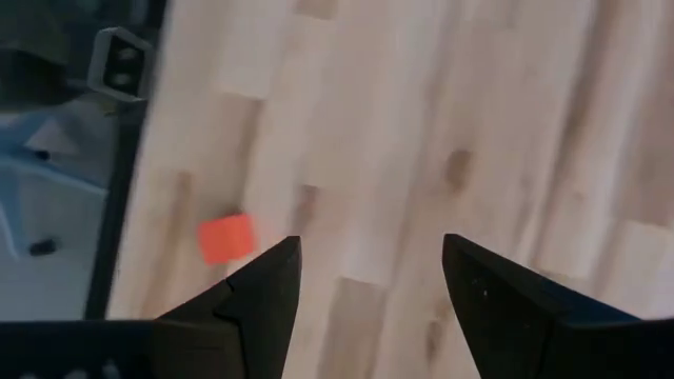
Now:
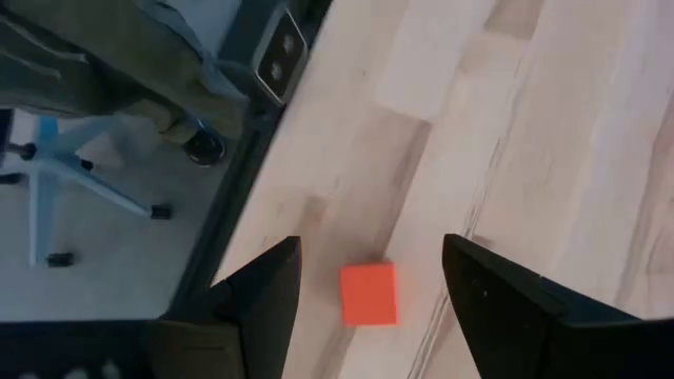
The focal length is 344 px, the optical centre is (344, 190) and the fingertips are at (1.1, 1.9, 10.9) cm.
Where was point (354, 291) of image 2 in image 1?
[214, 238]
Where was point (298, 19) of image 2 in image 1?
[140, 26]
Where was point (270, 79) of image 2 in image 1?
[118, 85]
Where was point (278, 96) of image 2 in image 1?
[133, 95]
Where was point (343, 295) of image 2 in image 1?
[203, 242]
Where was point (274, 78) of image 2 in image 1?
[122, 83]
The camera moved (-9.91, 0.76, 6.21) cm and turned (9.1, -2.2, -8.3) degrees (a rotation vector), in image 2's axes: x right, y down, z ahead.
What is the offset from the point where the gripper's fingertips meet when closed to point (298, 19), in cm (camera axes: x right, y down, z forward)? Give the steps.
In image 1: (140, 26)
Lens distortion: small
Corrected for the turn = (140, 26) rotated by (-9.1, 2.2, 8.3) degrees = (189, 67)
Disparity in x = 189 - 298 = -109 px
Pixels from centre = 189 - 344 = -155 px
Depth = (focal length × move right - pixels from centre × move ahead) / disparity = (344 × (-9.91) - (-155) × 6.21) / (-109) = (-3409.04 - (-962.55)) / (-109) = -2446.49 / (-109) = 22.4 cm
Right of the camera = (x - centre x) × depth / focal length = (298 - 344) × 22.4 / 344 = -3.0 cm
Down from the camera = (y - centre y) × depth / focal length = (19 - 190) × 22.4 / 344 = -11.1 cm
From the fingertips = (right, down, depth) - fingertips = (-3.0, -11.1, 22.4) - (1.1, 1.9, 10.9) = (-4.1, -13.0, 11.5) cm
If I closed now, would that point be between the fingertips? no
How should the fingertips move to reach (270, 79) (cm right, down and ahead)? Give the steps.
In image 1: (118, 85)
Lens distortion: small
Corrected for the turn = (118, 85) rotated by (-9.1, 2.2, 8.3) degrees = (158, 116)
Disparity in x = 158 - 270 = -112 px
Pixels from centre = 158 - 344 = -186 px
Depth = (focal length × move right - pixels from centre × move ahead) / disparity = (344 × (-9.91) - (-186) × 6.21) / (-112) = (-3409.04 - (-1155.06)) / (-112) = -2253.98 / (-112) = 20.1 cm
Right of the camera = (x - centre x) × depth / focal length = (270 - 344) × 20.1 / 344 = -4.3 cm
Down from the camera = (y - centre y) × depth / focal length = (79 - 190) × 20.1 / 344 = -6.5 cm
From the fingertips = (right, down, depth) - fingertips = (-4.3, -6.5, 20.1) - (1.1, 1.9, 10.9) = (-5.4, -8.4, 9.2) cm
If I closed now, would that point be between the fingertips? no
